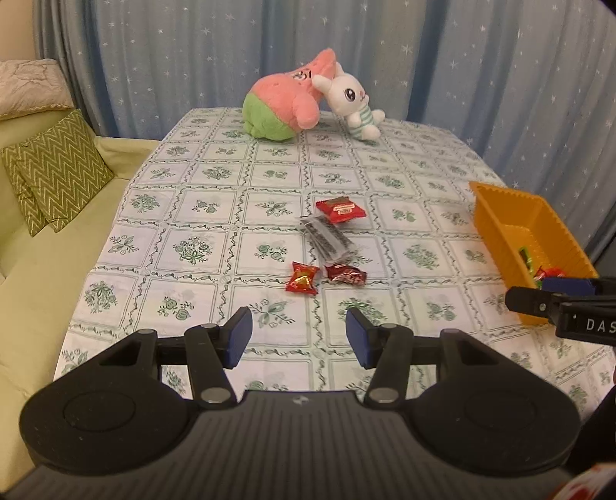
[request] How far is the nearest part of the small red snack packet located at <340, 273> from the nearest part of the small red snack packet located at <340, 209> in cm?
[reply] ~6.6 centimeters.
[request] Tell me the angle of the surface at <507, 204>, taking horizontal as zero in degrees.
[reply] ~73°.
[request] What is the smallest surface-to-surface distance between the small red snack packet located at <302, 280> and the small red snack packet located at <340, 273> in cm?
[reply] ~1.0 centimeters.
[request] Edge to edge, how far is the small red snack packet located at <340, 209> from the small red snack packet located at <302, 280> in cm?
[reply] ~7.7 centimeters.
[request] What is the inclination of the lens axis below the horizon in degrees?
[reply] ~46°.
